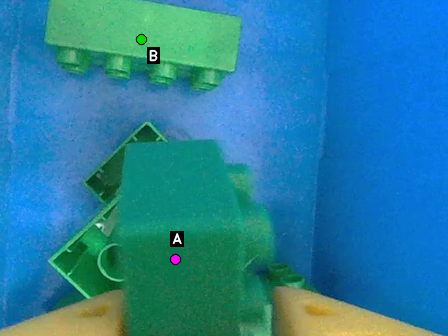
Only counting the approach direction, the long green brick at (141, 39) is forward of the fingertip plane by 3.1 inches.
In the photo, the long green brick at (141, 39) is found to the left of the gripper.
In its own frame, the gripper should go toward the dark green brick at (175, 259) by 0.2 inches to the left and 1.1 inches up.
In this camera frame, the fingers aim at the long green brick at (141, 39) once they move up.
